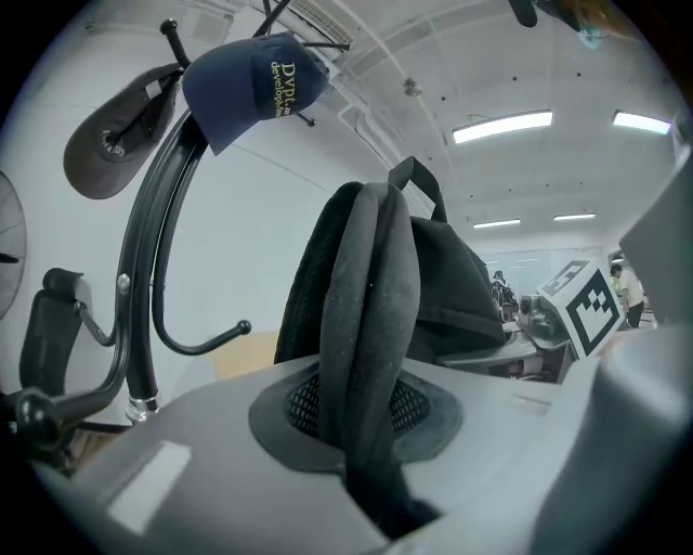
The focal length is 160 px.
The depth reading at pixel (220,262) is 0.9 m.
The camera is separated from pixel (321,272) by 0.1 m.
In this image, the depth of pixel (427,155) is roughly 2.5 m.
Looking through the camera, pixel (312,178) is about 1.4 m away.
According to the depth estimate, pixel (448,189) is 3.2 m from the camera.
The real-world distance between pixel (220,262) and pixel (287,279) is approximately 0.5 m.
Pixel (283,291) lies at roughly 1.2 m from the camera.
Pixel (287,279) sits 1.3 m from the camera.
